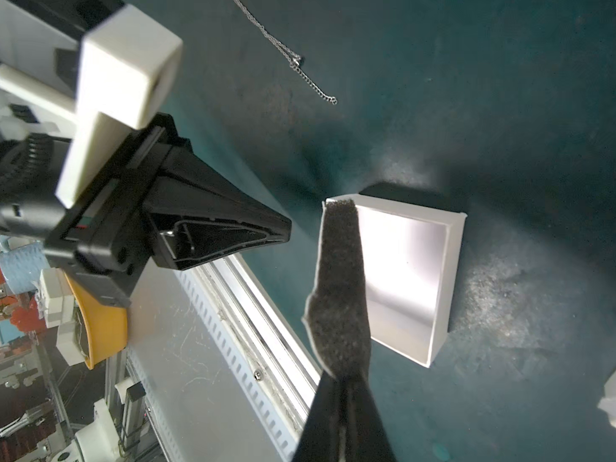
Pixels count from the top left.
(1) Is the surface at 589,318 located more distant from the camera compared to the surface at 28,218? (yes/no)
Solution: No.
(2) Range to the surface at 351,427 (cm)? Number only.
Solution: 7.1
(3) Estimate how far from the lens the surface at 217,66 is. Give it in cm. Number only.
Solution: 26.8
(4) Guess how far the surface at 81,218 is from the lens. Give it in cm. Number only.
Solution: 14.7
(5) depth from camera for the surface at 518,101
Give it in cm. Number only.
Solution: 11.9
